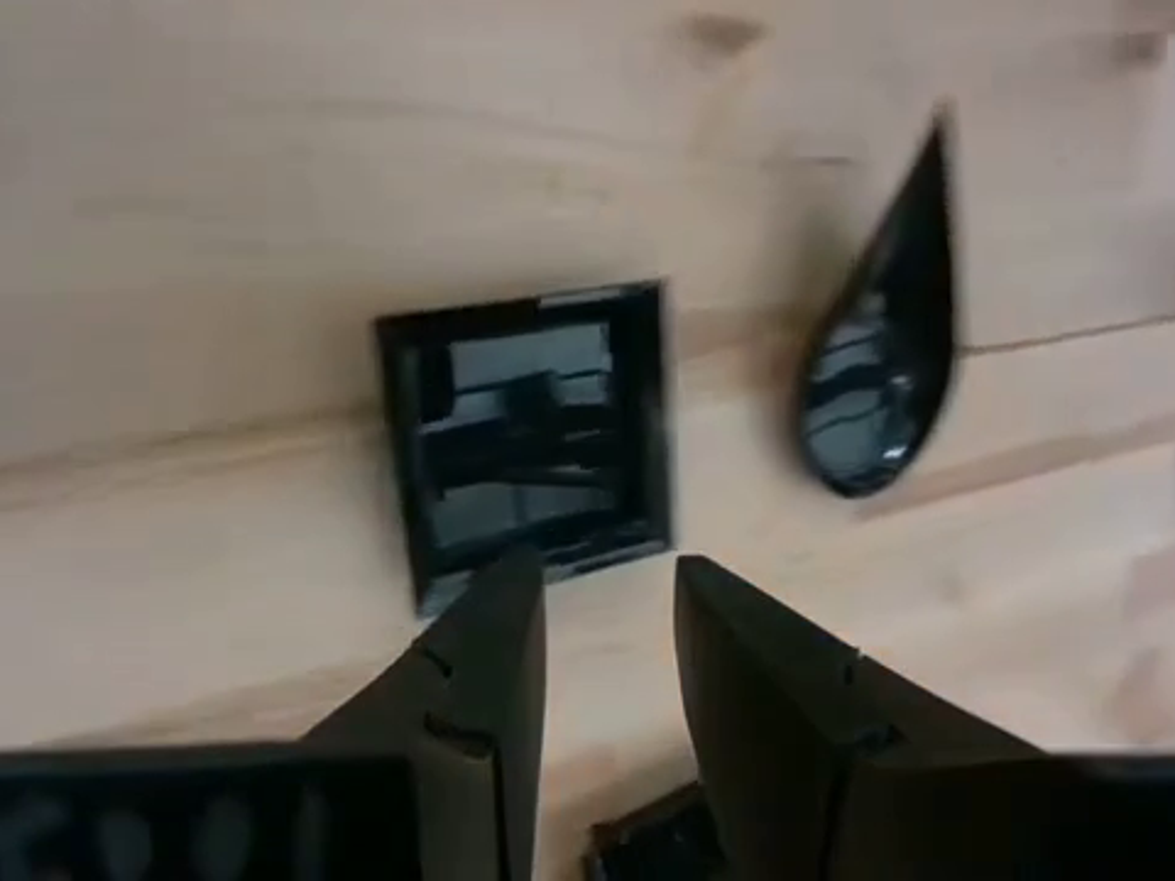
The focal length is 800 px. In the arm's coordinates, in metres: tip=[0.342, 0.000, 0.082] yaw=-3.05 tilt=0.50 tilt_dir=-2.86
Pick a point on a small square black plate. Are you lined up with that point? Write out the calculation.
Small square black plate: pixel (522, 378)
Where the gripper would land: (458, 475)
Offset right in the image ≈ 0.014 m
Offset up in the image ≈ 0.020 m
Image right, in the arm's axes = (cos(yaw), sin(yaw)) = (cos(-3.05), sin(-3.05)) = (-0.996, -0.091)
Image up, in the arm's axes = (-sin(yaw), cos(yaw)) = (0.091, -0.996)
Move = offset right · image right + offset up · image up = 0.014 · (-0.996, -0.091) + 0.020 · (0.091, -0.996) = (-0.012, -0.021) m
New position = tip + move = (0.342, 0.000) + (-0.012, -0.021) = (0.330, -0.021) m
Distance to move = √((-0.012)² + (-0.021)²) = 0.024 m
Lined up (within 0.02 m)? 0.024 ≥ 0.02, so no
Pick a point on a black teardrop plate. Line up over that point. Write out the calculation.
Black teardrop plate: pixel (880, 353)
Where the gripper would land: (458, 475)
Offset right in the image ≈ 0.109 m
Offset up in the image ≈ 0.019 m
Image right, in the arm's axes = (cos(yaw), sin(yaw)) = (cos(-3.05), sin(-3.05)) = (-0.996, -0.091)
Image up, in the arm's axes = (-sin(yaw), cos(yaw)) = (0.091, -0.996)
Move = offset right · image right + offset up · image up = 0.109 · (-0.996, -0.091) + 0.019 · (0.091, -0.996) = (-0.107, -0.029) m
New position = tip + move = (0.342, 0.000) + (-0.107, -0.029) = (0.235, -0.029) m
Distance to move = √((-0.107)² + (-0.029)²) = 0.111 m
Lined up before the move (within 0.02 m)? 0.111 ≥ 0.02, so no
